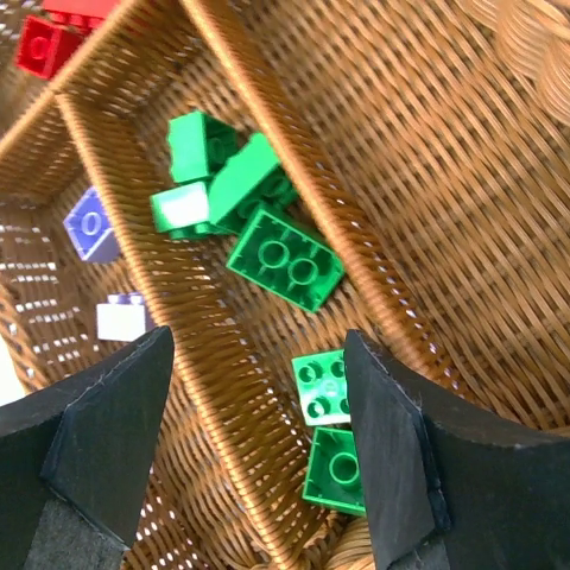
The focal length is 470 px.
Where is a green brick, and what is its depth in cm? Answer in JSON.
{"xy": [333, 477], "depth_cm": 20.1}
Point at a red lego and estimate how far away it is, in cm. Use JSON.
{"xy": [48, 44], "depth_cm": 28.4}
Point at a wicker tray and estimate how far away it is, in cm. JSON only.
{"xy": [462, 157], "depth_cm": 20.0}
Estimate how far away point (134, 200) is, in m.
0.236
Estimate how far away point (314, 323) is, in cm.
23.4
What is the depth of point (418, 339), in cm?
16.6
